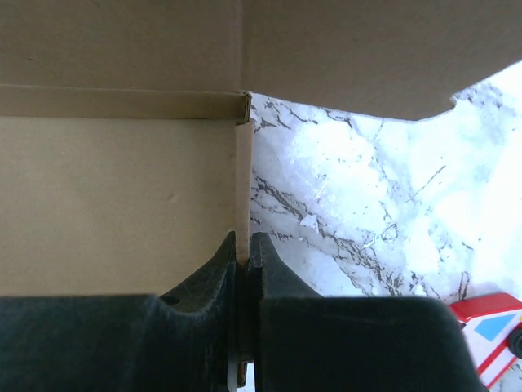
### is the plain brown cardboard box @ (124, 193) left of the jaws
yep

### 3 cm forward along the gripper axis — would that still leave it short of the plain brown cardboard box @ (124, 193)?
nope

